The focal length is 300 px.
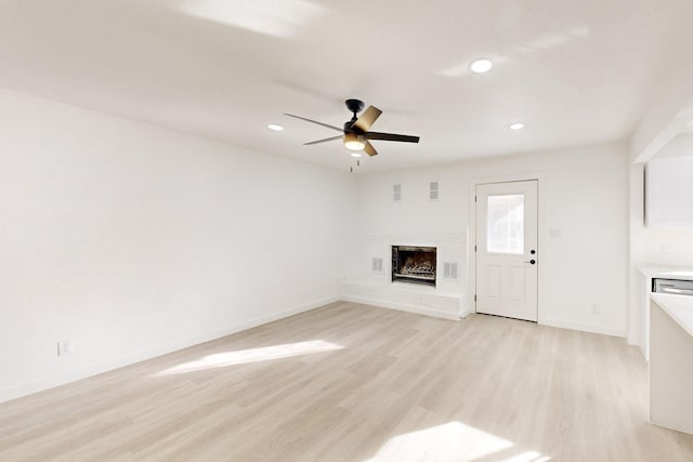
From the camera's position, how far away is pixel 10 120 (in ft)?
8.10

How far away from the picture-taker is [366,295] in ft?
18.3

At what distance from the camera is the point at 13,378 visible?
8.14 ft

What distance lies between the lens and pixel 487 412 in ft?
7.54

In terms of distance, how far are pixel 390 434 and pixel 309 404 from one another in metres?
0.69

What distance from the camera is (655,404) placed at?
2152 mm

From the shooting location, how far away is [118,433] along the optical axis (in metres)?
2.07

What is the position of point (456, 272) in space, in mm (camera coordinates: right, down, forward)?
(1845, 691, 5117)

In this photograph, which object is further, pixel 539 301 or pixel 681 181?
pixel 539 301

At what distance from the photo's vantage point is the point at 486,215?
4832 millimetres

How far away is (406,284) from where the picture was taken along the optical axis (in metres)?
5.69

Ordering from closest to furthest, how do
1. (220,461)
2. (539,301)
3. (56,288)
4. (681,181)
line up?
(220,461)
(56,288)
(681,181)
(539,301)

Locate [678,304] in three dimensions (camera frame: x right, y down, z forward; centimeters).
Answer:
(225, 50, 207)

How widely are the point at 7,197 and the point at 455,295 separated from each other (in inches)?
202

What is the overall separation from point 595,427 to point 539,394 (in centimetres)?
44

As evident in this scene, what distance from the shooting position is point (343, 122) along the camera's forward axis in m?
3.13

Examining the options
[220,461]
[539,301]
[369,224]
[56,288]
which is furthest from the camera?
[369,224]

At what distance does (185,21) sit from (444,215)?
4.50 meters

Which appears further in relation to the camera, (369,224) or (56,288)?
(369,224)

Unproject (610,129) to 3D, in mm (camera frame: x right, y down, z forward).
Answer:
(2889, -1115, 3340)

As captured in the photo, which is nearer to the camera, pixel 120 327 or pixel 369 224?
pixel 120 327

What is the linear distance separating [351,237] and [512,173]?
3.08m

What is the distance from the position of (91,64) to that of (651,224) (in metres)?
5.35
